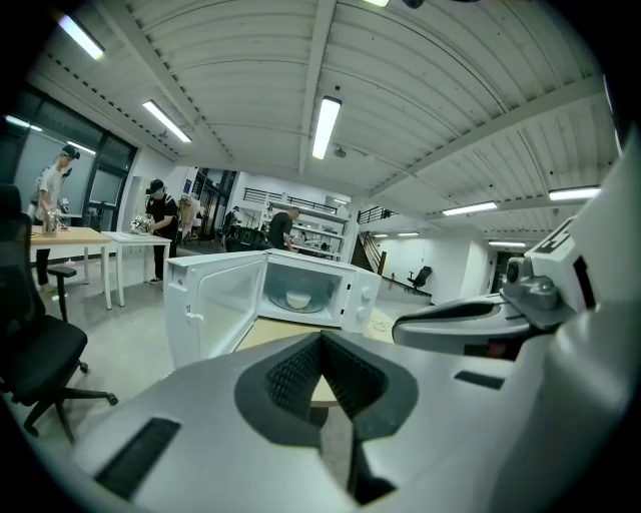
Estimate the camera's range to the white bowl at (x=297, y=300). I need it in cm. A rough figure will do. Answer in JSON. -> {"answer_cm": 59}
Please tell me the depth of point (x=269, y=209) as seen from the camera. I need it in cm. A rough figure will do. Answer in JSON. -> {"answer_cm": 342}
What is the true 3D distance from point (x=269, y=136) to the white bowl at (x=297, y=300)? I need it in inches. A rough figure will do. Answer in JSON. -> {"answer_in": 121}
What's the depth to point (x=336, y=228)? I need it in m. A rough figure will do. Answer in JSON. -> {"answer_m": 4.00}
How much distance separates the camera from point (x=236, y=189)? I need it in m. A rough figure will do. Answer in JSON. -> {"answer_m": 4.70}
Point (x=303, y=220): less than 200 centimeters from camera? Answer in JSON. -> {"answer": false}
